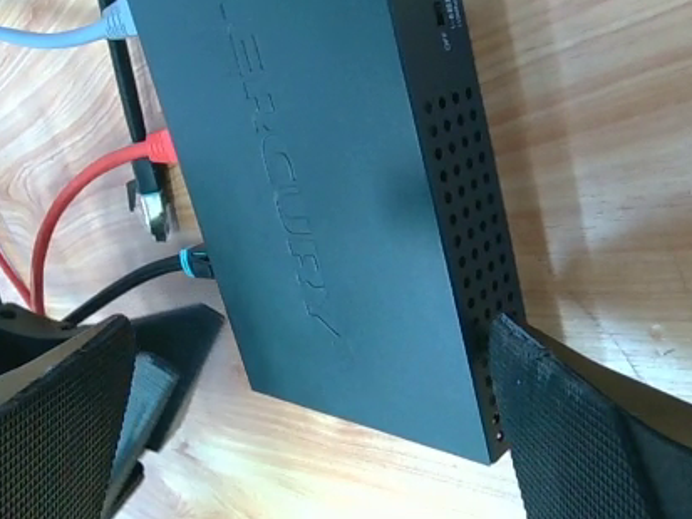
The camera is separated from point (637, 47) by 12.2 centimetres.
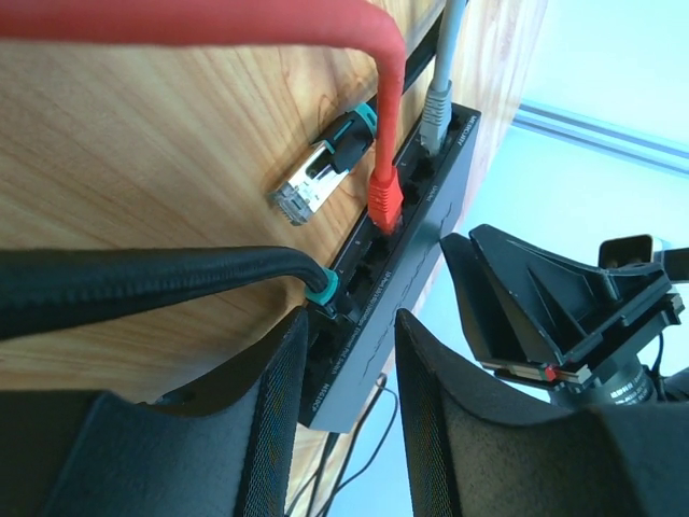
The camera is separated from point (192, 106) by 7.8 centimetres.
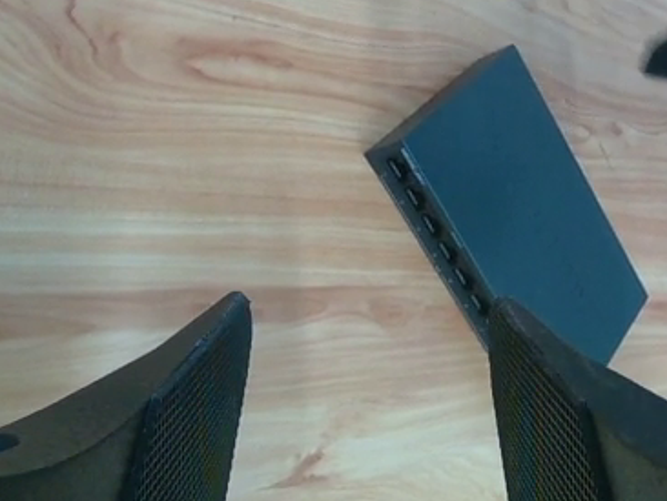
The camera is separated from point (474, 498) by 32.1 centimetres.
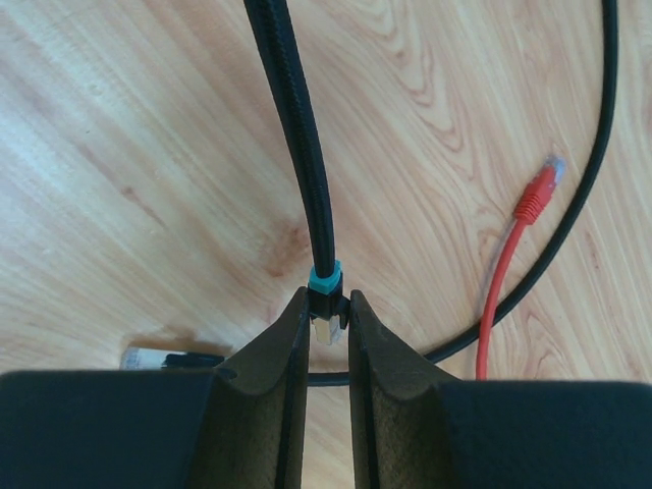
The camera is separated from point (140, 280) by 15.3 centimetres.
